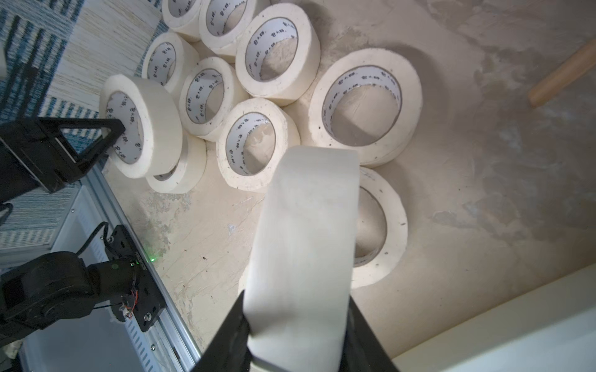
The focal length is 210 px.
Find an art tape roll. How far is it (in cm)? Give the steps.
Position in the image: (373, 66)
Opposite edges: (317, 82), (416, 125)
Size in the image = √((416 - 317)² + (125 - 82)²) = 108 px
Actual size ≈ 11.6 cm
Distance from the camera = focal length × actual size / size in the image = 210 × 11.6 / 108 = 22.6 cm
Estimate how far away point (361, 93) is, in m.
0.265
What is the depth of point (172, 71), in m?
0.421
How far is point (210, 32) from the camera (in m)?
0.332
